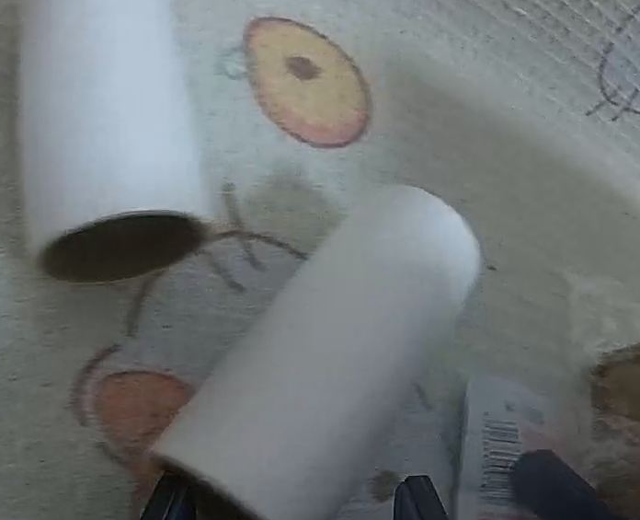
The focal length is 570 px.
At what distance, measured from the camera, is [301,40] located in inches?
8.45

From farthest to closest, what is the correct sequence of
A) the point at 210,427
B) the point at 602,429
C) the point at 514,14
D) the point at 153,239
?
1. the point at 514,14
2. the point at 602,429
3. the point at 153,239
4. the point at 210,427

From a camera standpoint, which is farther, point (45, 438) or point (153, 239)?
point (153, 239)

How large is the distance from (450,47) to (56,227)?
0.21 meters

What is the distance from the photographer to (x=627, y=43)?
9.95 inches

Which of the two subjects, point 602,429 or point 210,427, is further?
point 602,429

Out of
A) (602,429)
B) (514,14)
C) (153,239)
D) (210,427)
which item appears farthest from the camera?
(514,14)

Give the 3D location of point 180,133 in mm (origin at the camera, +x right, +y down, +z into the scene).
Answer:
(-33, -31, 131)

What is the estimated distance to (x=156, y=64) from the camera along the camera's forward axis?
13.5 centimetres

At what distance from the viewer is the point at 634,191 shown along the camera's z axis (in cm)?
33.3

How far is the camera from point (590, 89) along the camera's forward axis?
0.933ft

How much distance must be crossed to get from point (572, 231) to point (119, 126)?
0.23m

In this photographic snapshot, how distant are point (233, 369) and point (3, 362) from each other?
5.7 centimetres

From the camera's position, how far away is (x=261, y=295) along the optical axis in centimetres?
16.3

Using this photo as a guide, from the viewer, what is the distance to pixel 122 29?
0.440 feet

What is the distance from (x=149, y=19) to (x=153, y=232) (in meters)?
0.06

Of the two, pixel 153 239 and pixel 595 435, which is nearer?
pixel 153 239

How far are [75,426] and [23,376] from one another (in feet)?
0.06

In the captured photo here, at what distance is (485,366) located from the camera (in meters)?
0.20

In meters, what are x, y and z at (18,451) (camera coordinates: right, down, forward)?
(-0.071, 0.043, 0.114)

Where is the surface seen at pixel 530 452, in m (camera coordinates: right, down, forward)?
(0.079, 0.069, 0.191)

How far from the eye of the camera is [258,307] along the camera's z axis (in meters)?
0.16

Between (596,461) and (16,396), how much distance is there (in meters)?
0.22
